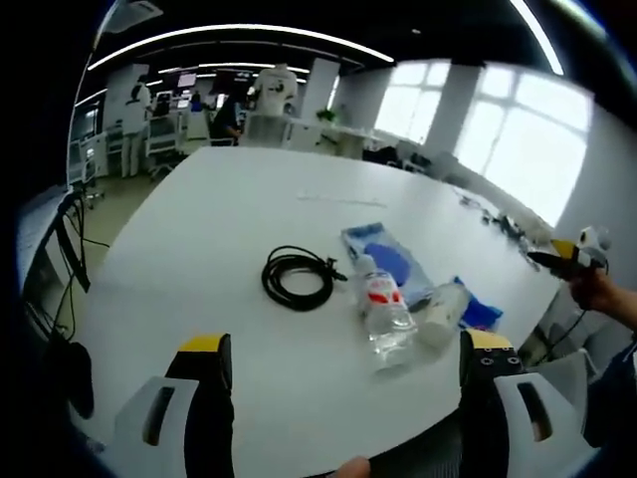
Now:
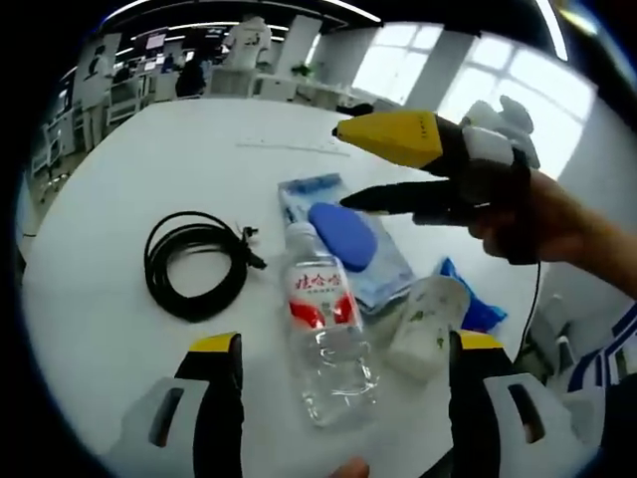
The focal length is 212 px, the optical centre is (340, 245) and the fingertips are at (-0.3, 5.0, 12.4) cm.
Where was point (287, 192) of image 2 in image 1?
[348, 236]
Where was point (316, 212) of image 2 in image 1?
[370, 250]
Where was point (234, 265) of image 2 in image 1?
[324, 279]
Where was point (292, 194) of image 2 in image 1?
[351, 238]
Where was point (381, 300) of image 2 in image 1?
[414, 300]
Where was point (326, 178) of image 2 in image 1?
[374, 226]
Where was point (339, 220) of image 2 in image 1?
[386, 255]
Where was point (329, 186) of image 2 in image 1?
[376, 232]
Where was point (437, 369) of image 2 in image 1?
[448, 341]
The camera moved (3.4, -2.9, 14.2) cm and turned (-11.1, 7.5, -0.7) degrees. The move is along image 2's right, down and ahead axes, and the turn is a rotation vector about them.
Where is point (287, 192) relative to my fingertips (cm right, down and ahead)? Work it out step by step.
Same point in image 1: (348, 236)
Lens distortion: too large to triangulate
Depth by eye ≈ 27.9 cm
Right of the camera ≈ -7.3 cm
Down from the camera ≈ -7.3 cm
From the fingertips = (right, down, depth) - fingertips = (-7.3, -7.3, 27.9) - (-0.3, 5.0, 12.4) = (-7.0, -12.3, 15.5) cm
Between the fingers? no
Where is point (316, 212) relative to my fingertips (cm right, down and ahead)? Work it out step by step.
Same point in image 1: (370, 250)
Lens distortion: small
Without the rotation = (370, 250) rotated by (11.1, -7.5, 0.7) degrees = (342, 209)
Parallax in x = 342 - 316 = 26 px
Pixels from centre = 342 - 340 = 2 px
Depth = (focal length * move right - pixels from centre * move ahead) / parallax = (212 * 3.4 - 2 * 14.2) / 26 = (720.8 - 28.4) / 26 = 692.4 / 26 = 26.6 cm
Right of the camera ≈ -3.1 cm
Down from the camera ≈ -4.3 cm
From the fingertips = (right, down, depth) - fingertips = (-3.1, -4.3, 26.6) - (-0.3, 5.0, 12.4) = (-2.8, -9.3, 14.2) cm
Between the fingers? no
